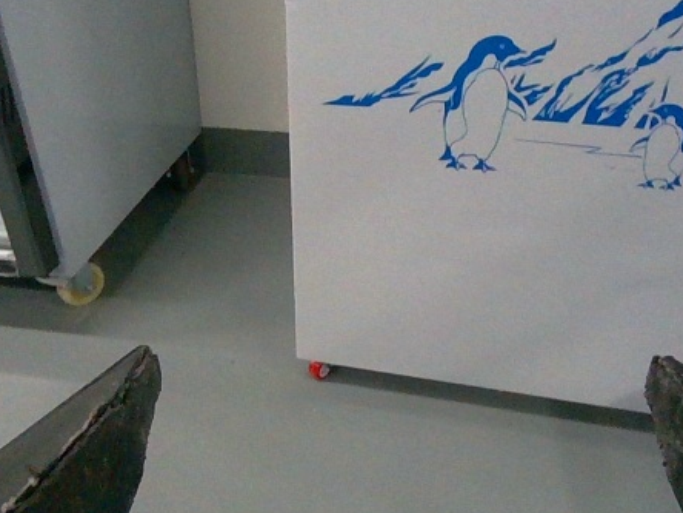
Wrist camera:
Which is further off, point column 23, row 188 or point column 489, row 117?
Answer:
point column 23, row 188
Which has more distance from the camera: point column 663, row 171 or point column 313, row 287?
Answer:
point column 313, row 287
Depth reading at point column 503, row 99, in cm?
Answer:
52.5 cm
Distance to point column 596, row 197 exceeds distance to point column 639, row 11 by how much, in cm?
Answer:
8.7 cm
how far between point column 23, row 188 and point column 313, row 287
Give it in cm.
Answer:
36.3 cm
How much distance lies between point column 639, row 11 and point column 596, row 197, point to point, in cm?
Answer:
16.2 cm
